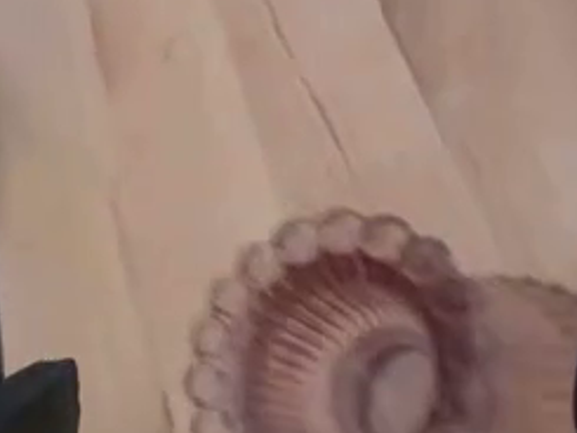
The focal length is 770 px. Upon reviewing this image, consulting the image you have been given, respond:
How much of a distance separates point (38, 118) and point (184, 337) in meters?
0.11

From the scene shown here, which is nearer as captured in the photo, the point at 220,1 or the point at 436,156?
the point at 436,156

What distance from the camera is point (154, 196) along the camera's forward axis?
0.749 ft

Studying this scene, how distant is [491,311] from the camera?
0.548 ft

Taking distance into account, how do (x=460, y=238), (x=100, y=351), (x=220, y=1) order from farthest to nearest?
(x=220, y=1), (x=100, y=351), (x=460, y=238)

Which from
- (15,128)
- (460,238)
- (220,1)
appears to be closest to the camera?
(460,238)

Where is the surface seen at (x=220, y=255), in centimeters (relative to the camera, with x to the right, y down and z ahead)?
(-1.9, 1.1, 20.9)

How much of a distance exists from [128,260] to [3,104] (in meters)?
0.10

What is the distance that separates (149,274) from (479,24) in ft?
0.37

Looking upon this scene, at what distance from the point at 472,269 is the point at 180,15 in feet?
0.44

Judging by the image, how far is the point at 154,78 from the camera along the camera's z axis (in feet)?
0.81

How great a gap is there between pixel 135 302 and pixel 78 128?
0.07m

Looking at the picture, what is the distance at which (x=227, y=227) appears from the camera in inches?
8.32

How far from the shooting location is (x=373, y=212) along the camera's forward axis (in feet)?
0.63

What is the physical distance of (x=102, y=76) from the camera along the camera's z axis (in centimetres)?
25.8

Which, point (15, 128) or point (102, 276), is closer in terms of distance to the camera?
point (102, 276)

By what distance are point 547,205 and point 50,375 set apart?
12.0 centimetres

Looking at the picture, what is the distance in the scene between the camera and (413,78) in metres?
0.20

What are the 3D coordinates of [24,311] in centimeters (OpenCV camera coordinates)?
(-8.3, 3.0, 23.6)

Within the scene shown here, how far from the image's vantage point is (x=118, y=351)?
213mm

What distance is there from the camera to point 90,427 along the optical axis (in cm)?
20.8

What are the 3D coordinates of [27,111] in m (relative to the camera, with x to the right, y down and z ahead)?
(-0.093, -0.037, 0.271)

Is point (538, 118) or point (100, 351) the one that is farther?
point (100, 351)
